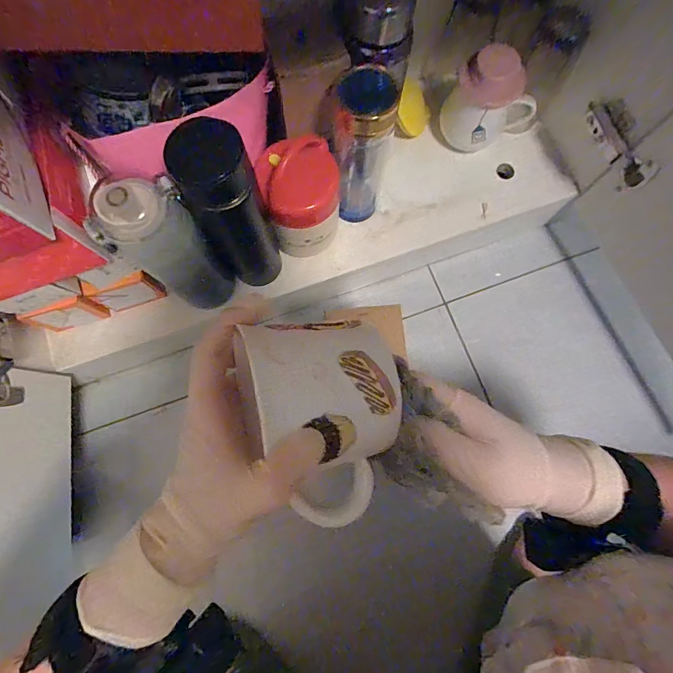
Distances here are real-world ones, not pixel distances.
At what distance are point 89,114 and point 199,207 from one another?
11.7 cm

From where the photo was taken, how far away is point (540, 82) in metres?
0.549

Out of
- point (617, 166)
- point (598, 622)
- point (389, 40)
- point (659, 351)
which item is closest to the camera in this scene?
point (598, 622)

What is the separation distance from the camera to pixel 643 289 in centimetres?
53.8

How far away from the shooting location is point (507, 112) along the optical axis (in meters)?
0.536

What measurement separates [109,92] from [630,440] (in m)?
0.786

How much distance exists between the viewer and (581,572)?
24.2 centimetres

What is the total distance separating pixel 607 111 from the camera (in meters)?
0.476

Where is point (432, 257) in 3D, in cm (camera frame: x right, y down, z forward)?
(16.3, -13.3, 63.8)

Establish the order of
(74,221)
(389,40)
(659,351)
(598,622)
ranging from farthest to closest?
(659,351) > (389,40) > (74,221) > (598,622)

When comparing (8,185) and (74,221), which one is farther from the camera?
(74,221)

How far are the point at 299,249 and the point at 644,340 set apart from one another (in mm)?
538

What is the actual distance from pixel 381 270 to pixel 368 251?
9.5 centimetres

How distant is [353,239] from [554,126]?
0.348 meters

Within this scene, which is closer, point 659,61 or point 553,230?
point 659,61

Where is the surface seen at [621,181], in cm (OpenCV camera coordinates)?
(38.0, -20.7, 50.3)

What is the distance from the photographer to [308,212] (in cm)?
44.4

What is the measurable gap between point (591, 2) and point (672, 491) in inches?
21.88

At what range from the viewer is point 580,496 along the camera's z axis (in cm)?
24.0

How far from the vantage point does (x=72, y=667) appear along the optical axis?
0.621ft

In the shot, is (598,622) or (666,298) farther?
(666,298)

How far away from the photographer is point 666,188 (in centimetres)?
44.6

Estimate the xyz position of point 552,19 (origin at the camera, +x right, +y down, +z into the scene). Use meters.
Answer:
(0.288, -0.423, 0.504)
